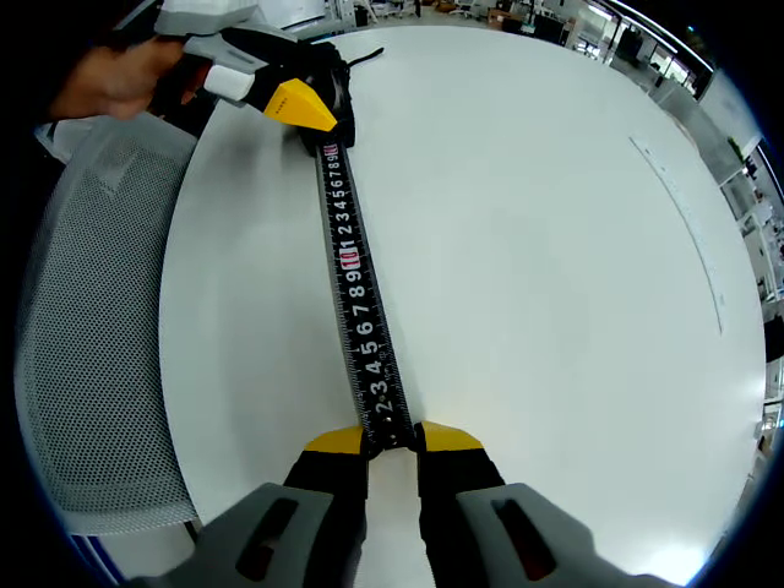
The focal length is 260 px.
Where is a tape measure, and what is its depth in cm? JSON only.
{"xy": [371, 364], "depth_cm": 11.9}
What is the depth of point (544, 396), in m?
0.125
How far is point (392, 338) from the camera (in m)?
0.139
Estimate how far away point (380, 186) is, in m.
0.167
